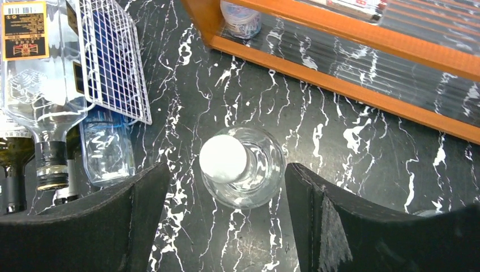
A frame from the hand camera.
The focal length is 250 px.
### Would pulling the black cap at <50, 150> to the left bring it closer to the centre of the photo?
No

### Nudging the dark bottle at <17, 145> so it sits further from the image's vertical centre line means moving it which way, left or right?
Left

